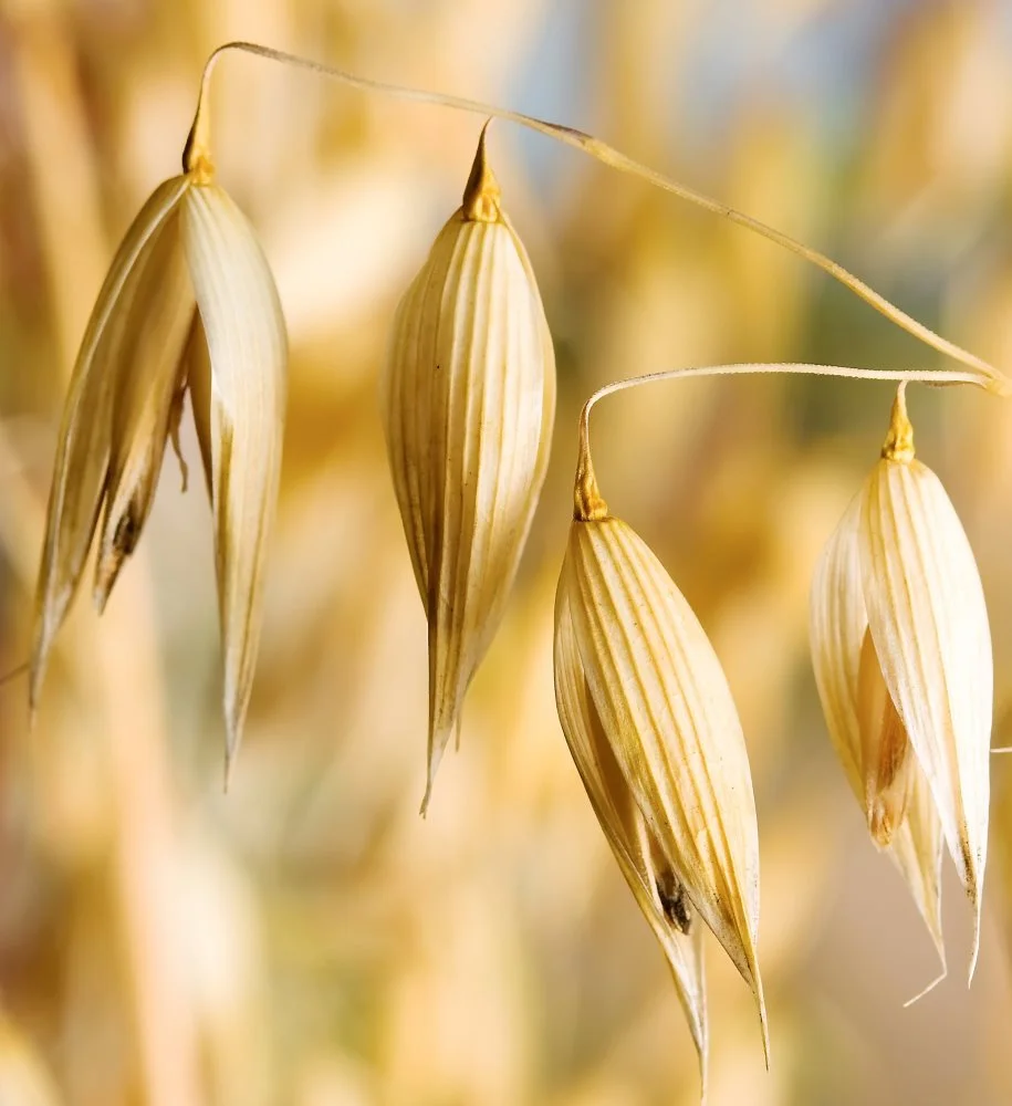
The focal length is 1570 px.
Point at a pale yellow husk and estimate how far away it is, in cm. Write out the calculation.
Pixel: (470, 434)
Edge pixels: (426, 799), (481, 146)
Size in pixels = sqrt((481 - 426)^2 + (799 - 146)^2) = 655 px
Real size: about 2.5 cm
Distance from the camera = focal length * real size / size in pixels = 1570 * 2.5 / 655 = 6.0 cm
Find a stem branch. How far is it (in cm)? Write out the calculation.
Pixel: (597, 152)
Edge pixels: (216, 52), (1001, 373)
Size in pixels = sqrt((1001 - 216)^2 + (373 - 52)^2) = 848 px
Real size: about 3.0 cm
Distance from the camera = focal length * real size / size in pixels = 1570 * 3.0 / 848 = 5.6 cm
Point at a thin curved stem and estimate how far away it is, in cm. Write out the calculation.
Pixel: (586, 468)
Edge pixels: (580, 441), (1001, 382)
Size in pixels = sqrt((1001 - 580)^2 + (441 - 382)^2) = 425 px
Real size: about 1.6 cm
Distance from the camera = focal length * real size / size in pixels = 1570 * 1.6 / 425 = 5.9 cm
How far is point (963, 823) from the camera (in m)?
0.058
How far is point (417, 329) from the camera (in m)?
0.061
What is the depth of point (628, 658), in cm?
5.8
